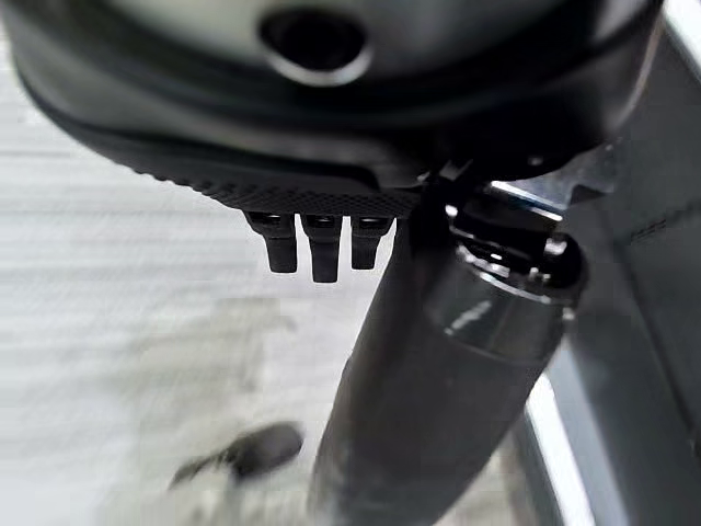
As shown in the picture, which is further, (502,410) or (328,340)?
(328,340)

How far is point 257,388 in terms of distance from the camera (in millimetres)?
557

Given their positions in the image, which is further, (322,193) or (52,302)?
(52,302)

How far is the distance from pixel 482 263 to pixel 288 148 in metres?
0.04

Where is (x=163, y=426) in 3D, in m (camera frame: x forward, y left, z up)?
(0.505, 0.307, -0.229)

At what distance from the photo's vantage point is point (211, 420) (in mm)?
525

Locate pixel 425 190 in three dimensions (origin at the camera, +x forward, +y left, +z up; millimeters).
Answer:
(67, -12, 17)

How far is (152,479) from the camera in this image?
0.48 metres

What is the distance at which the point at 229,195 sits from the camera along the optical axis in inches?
3.07

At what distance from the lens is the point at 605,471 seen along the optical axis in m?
0.49

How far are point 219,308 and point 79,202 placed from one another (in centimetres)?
30.8

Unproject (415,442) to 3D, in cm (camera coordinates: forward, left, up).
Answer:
(7.0, -1.1, -3.5)

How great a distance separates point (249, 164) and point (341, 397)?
6.5cm

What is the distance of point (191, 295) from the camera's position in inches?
22.70

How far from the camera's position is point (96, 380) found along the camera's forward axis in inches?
19.80

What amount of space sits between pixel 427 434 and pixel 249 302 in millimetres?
575

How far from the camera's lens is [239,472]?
1.673 feet

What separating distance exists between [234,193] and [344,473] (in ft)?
0.25

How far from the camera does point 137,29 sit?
4.2cm

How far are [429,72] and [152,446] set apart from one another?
2.037 ft

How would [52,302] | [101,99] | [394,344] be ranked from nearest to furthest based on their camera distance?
1. [101,99]
2. [394,344]
3. [52,302]

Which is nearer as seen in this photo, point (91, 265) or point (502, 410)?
point (502, 410)

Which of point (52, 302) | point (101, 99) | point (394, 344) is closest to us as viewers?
point (101, 99)
